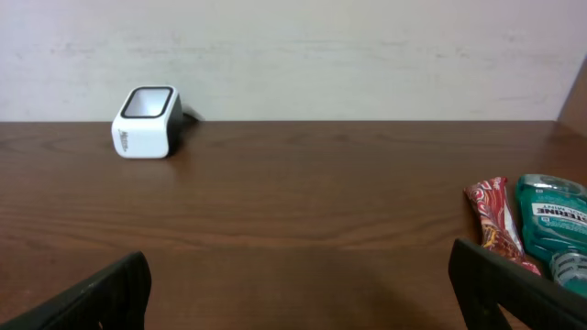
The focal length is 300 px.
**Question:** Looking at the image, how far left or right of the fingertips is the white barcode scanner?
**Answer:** That's 22.3cm left.

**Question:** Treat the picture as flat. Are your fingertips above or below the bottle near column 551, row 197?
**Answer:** In the picture, the fingertips are below the bottle near column 551, row 197.

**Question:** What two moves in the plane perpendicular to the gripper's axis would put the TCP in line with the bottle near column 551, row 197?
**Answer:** Shift 29.8cm right and 10.4cm down.

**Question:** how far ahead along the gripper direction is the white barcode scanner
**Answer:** Roughly 37.1cm.

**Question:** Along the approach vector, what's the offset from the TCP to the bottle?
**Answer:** Roughly 22.2cm ahead of the tips.

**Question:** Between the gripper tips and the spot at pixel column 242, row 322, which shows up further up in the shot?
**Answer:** The gripper tips are further up in the shot.

